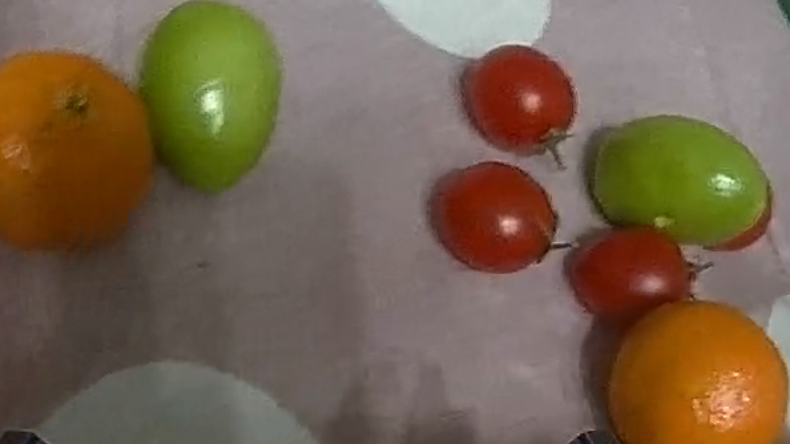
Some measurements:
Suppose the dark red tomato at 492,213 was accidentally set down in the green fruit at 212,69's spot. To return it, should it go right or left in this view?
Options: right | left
right
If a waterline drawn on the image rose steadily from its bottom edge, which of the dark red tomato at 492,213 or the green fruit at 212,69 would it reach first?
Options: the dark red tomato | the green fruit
the dark red tomato
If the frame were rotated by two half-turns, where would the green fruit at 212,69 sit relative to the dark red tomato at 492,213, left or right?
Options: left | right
left
